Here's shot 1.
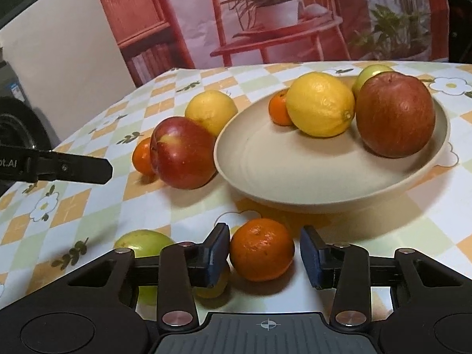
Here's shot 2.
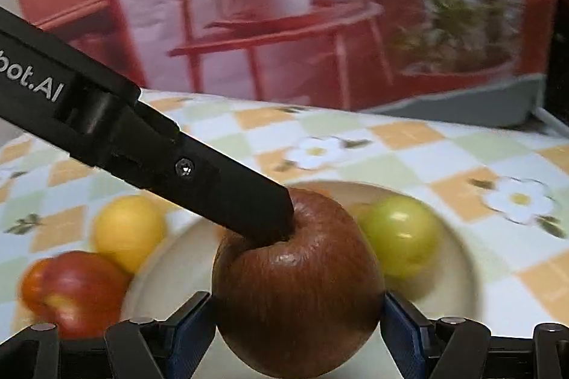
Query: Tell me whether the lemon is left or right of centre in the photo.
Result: left
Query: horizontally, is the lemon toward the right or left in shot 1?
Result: right
